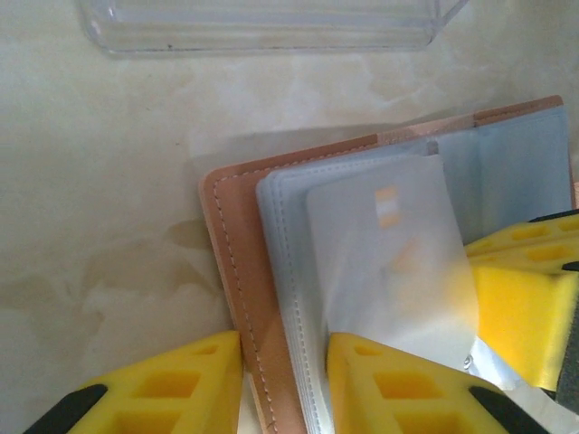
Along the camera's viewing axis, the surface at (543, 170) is 142mm out.
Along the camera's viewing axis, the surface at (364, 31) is 109mm out.
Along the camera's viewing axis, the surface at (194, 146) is 88mm out.
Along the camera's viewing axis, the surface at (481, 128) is 131mm out.
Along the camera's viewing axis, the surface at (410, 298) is 105mm out.
